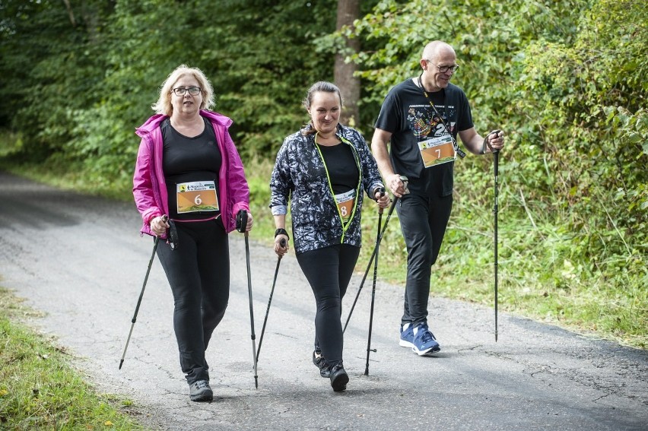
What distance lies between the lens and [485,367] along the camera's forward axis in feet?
35.2

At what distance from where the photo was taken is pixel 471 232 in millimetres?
18047

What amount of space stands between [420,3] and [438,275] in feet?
12.5

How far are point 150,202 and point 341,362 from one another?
5.01 feet

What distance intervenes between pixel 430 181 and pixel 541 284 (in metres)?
4.01

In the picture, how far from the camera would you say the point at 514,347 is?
463 inches

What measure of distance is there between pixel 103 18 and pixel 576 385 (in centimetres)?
4246

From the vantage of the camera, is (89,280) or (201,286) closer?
(201,286)

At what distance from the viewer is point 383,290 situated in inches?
642

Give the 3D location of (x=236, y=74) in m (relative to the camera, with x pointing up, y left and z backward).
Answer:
(3.05, 1.88, -33.81)

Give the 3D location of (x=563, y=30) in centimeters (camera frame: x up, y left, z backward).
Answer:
(206, -267, -1744)

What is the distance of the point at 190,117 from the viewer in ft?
32.0

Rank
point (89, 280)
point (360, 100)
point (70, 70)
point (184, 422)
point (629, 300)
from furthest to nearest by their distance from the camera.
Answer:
point (70, 70)
point (360, 100)
point (89, 280)
point (629, 300)
point (184, 422)

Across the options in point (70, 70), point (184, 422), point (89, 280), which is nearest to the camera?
point (184, 422)

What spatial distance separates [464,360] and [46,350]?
119 inches

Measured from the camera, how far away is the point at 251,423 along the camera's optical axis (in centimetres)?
860

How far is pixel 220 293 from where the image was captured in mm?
9898

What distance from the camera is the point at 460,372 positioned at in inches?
412

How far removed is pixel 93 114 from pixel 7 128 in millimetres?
29539

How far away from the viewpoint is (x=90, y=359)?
1138 centimetres

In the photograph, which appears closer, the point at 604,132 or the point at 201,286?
the point at 201,286

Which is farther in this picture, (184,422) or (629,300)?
(629,300)

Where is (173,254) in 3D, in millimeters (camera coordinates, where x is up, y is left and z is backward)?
(-235, 913, -9484)
